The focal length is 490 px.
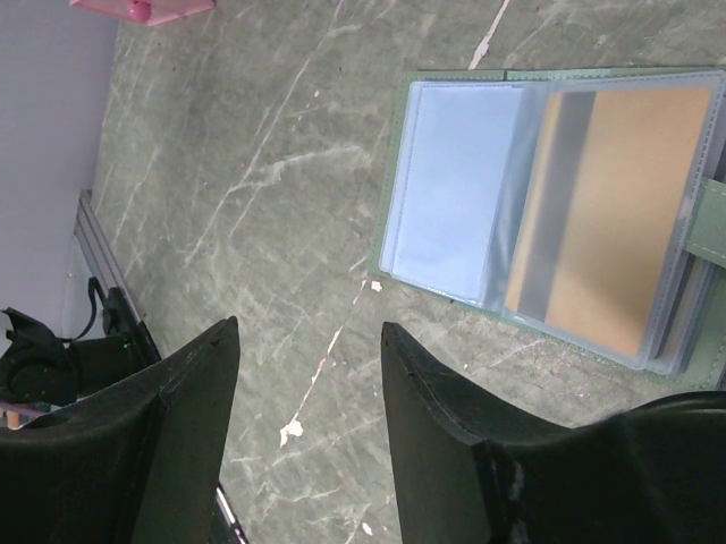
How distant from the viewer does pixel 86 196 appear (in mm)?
683

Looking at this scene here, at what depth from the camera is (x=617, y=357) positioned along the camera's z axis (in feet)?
0.57

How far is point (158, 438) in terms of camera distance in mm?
76

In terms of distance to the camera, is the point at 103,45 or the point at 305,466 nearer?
the point at 305,466

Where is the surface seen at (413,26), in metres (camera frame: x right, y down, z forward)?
(0.025, -0.124, 0.250)

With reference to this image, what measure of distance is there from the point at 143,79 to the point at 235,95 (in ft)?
0.68

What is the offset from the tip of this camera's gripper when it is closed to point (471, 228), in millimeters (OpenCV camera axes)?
(64, -37, 70)

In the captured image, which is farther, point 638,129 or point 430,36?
point 430,36

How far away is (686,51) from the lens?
0.17 meters

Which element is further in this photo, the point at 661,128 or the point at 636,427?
the point at 661,128

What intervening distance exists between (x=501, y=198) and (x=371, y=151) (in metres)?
0.09

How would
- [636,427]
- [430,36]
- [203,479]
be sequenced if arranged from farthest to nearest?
[430,36] → [203,479] → [636,427]

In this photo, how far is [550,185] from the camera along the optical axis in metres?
0.19

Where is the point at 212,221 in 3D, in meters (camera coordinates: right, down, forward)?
(-0.128, -0.043, 0.409)

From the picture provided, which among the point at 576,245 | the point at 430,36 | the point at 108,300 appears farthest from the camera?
the point at 108,300

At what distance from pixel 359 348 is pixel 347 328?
0.048 feet

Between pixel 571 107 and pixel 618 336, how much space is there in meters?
0.08

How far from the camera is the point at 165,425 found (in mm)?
79

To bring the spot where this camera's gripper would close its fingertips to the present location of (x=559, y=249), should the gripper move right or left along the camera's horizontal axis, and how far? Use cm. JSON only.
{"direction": "right", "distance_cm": 9.0}

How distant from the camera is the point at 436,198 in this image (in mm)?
231

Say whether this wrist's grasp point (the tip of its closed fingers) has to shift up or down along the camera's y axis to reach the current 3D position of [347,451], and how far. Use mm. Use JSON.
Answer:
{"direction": "down", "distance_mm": 91}

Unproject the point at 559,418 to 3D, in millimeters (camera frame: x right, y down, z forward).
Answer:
(79, 59, 205)

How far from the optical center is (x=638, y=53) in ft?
0.59

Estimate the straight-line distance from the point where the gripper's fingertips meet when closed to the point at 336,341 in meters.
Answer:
0.15

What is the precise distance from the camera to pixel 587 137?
0.585ft

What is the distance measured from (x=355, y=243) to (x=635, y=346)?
155mm

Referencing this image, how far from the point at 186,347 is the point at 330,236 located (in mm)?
191
